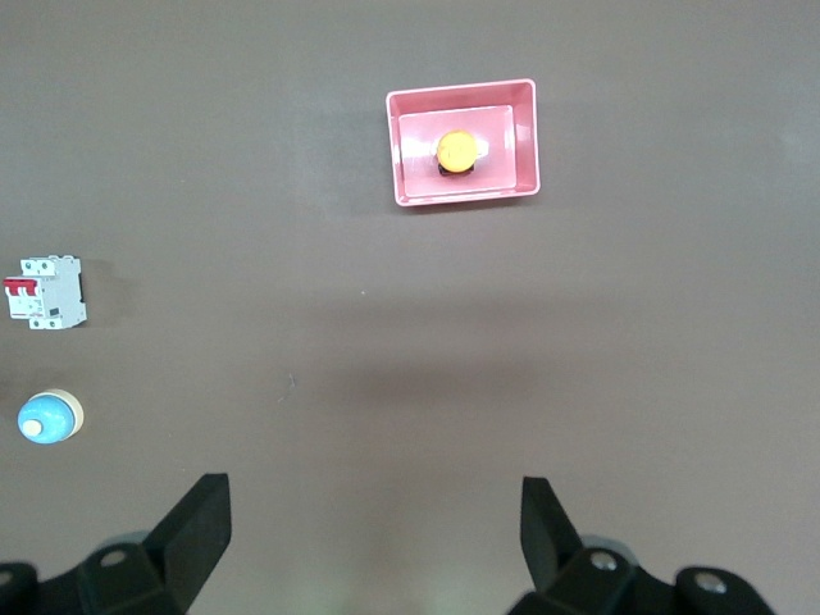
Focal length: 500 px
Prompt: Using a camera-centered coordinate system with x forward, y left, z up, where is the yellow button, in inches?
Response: (18.5, -1.6, 5.8)

